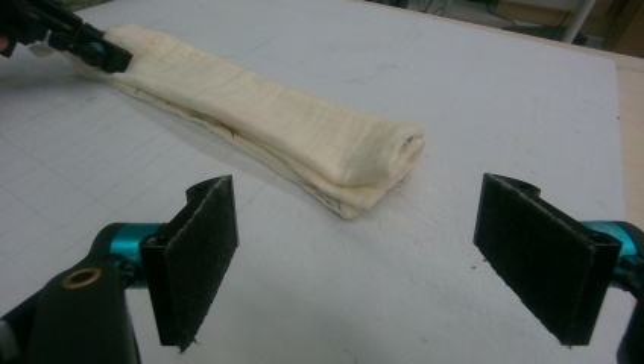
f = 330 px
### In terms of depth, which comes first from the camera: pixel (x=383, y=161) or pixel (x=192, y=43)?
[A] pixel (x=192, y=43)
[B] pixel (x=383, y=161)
[B] pixel (x=383, y=161)

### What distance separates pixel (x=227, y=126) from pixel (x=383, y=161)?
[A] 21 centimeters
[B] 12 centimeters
[B] 12 centimeters

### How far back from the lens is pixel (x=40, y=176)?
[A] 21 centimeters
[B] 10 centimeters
[A] 21 centimeters

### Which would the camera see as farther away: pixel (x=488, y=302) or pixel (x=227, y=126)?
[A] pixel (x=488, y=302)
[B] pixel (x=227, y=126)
[B] pixel (x=227, y=126)

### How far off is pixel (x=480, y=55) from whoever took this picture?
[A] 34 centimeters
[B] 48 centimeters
[A] 34 centimeters

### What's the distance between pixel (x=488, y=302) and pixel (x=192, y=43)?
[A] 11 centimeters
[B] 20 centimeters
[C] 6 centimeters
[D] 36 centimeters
[D] 36 centimeters

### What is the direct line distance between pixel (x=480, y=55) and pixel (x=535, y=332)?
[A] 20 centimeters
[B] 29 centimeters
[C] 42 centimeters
[B] 29 centimeters

